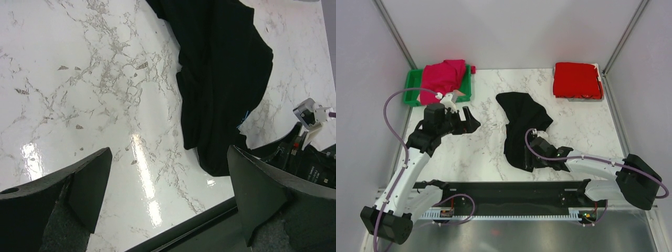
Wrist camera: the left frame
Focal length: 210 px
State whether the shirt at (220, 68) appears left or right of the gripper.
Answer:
In the photo, the shirt at (220, 68) is found to the right of the gripper.
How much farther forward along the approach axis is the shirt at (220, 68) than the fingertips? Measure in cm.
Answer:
In the gripper's forward direction, the gap from the tips to the shirt at (220, 68) measures 23.0 centimetres.
